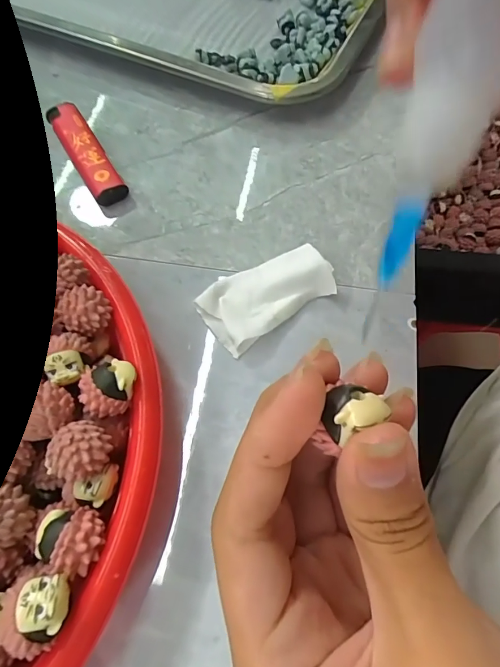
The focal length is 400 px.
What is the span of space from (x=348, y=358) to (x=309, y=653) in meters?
0.115

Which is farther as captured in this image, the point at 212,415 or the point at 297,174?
the point at 297,174

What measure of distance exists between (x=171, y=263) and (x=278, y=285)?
0.189 feet

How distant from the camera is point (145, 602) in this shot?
14.4cm

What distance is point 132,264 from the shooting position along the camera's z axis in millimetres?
204

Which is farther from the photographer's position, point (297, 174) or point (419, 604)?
point (297, 174)

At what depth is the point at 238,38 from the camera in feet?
0.935

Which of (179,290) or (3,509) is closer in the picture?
(3,509)

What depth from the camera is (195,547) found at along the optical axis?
0.151 metres

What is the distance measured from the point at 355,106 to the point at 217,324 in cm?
17.5

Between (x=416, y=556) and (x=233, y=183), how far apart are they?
19.8 cm

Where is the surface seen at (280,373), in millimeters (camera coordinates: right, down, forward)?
(14, 18, 179)

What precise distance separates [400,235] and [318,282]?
0.330 ft

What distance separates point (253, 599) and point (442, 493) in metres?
0.243

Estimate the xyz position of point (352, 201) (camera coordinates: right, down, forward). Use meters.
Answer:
(0.057, -0.073, 0.220)

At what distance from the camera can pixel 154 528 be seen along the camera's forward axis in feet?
0.503

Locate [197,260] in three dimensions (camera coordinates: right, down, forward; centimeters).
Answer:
(-2.7, -3.7, 20.4)

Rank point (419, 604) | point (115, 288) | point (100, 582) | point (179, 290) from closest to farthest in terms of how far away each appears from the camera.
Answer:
point (419, 604) → point (100, 582) → point (115, 288) → point (179, 290)

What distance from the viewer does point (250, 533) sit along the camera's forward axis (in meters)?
0.094

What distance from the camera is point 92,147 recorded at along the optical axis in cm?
22.4

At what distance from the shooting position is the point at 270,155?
0.768ft

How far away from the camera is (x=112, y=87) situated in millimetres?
264

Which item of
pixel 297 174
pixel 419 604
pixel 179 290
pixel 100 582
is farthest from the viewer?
pixel 297 174
